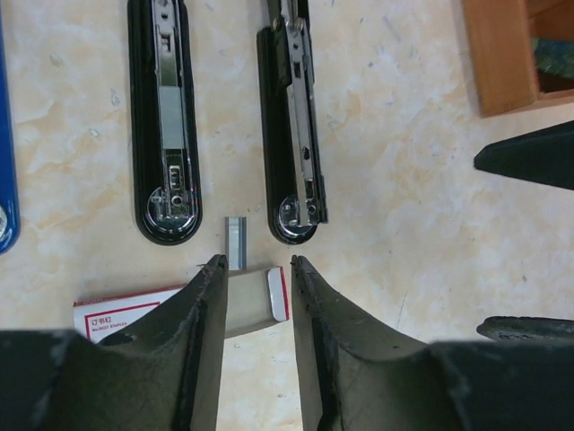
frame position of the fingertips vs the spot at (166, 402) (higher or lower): higher
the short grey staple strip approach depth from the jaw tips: 7.5 centimeters
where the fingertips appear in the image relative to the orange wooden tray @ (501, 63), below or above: below
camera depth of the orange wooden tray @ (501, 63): 32.1 centimeters
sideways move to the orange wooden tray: 20.3 centimeters right
